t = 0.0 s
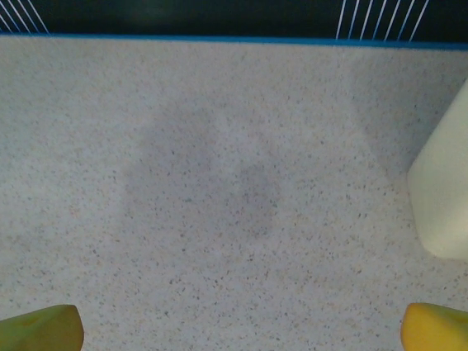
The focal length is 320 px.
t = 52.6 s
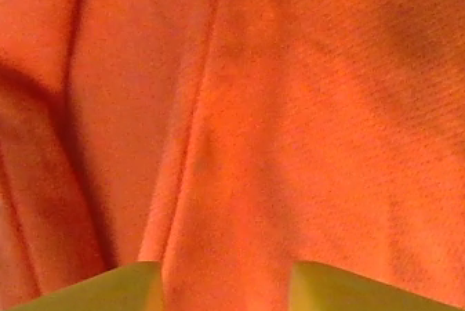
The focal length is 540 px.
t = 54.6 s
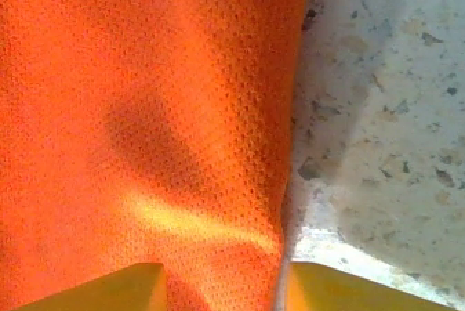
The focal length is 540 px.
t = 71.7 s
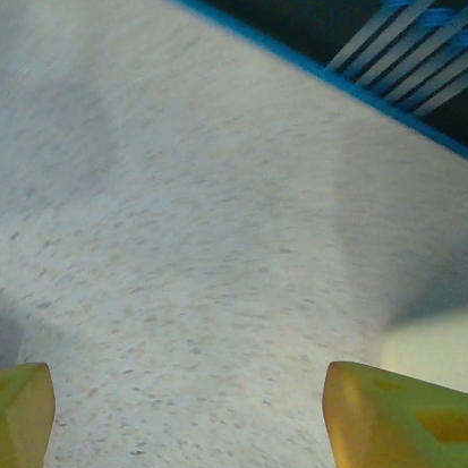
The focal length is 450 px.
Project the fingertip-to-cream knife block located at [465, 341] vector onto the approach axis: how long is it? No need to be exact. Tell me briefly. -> Roughly 147 mm.
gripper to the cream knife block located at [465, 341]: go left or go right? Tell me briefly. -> right
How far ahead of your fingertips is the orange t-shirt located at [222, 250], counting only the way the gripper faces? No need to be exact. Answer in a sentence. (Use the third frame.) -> It's 15 mm.
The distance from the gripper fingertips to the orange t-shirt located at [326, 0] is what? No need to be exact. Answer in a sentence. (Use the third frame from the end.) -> I estimate 68 mm.
